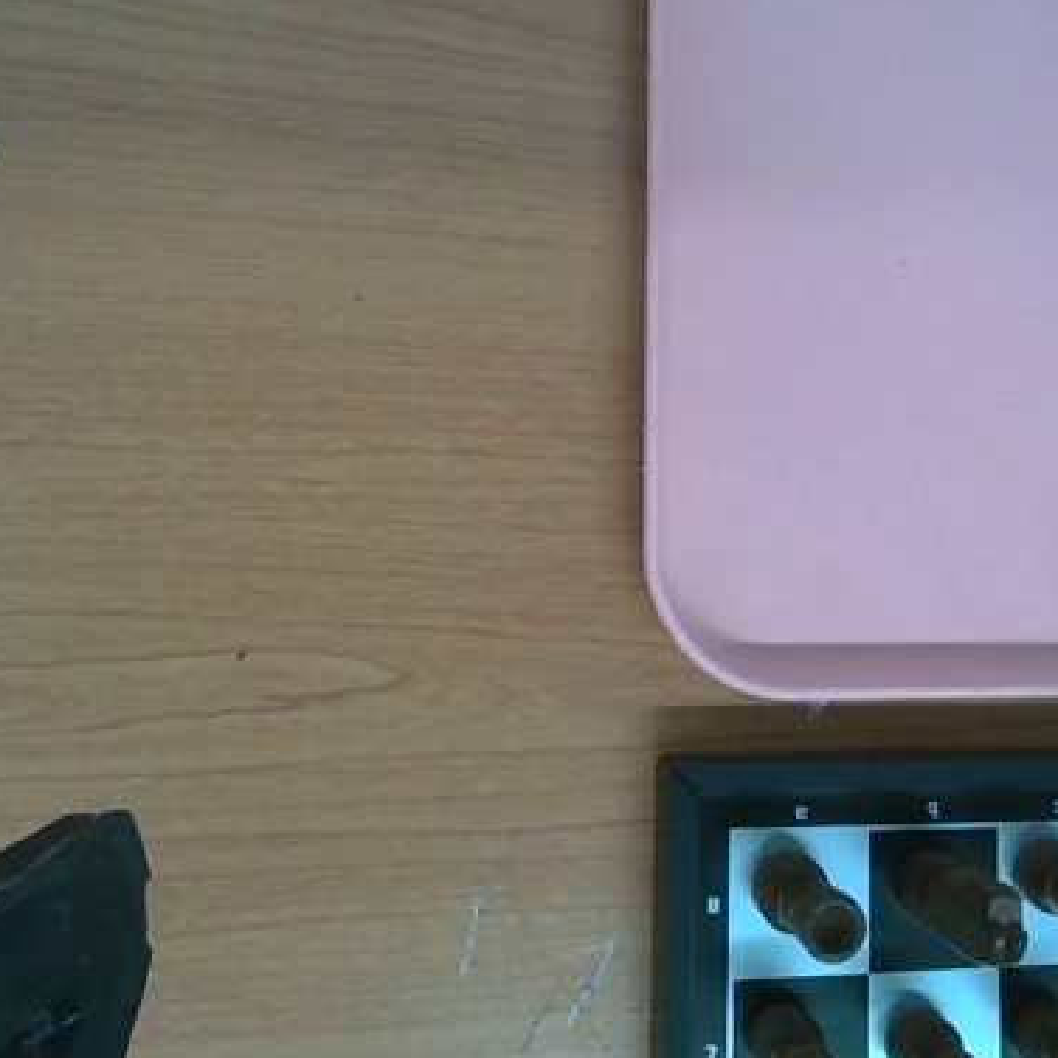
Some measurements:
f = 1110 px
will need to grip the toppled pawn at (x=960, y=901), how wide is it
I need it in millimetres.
The toppled pawn at (x=960, y=901): about 16 mm.
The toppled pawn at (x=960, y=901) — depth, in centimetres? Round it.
22 cm from the camera.
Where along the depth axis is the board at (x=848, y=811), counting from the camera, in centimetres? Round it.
Looks like 25 cm.
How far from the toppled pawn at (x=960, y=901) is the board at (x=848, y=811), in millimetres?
Straight line: 33 mm.
